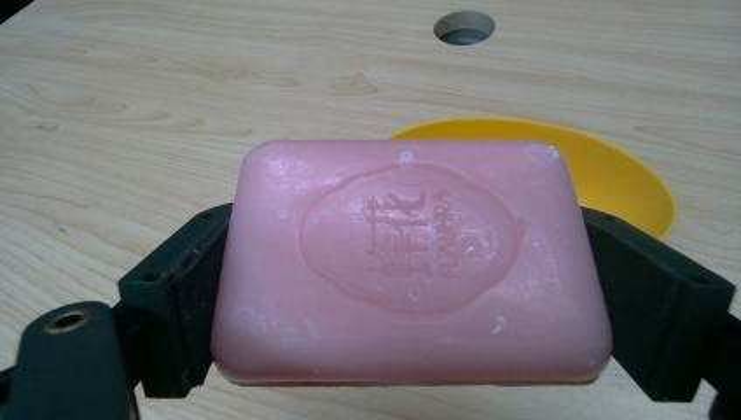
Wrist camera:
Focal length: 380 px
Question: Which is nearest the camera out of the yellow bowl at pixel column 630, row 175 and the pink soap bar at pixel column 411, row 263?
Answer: The pink soap bar is nearer the lens.

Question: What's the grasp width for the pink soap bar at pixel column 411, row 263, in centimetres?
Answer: My estimate is 4.8 cm.

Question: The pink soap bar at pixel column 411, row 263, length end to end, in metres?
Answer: 0.071 m, roughly.

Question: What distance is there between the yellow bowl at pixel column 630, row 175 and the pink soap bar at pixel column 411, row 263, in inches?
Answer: About 5.3 in, straight-line.

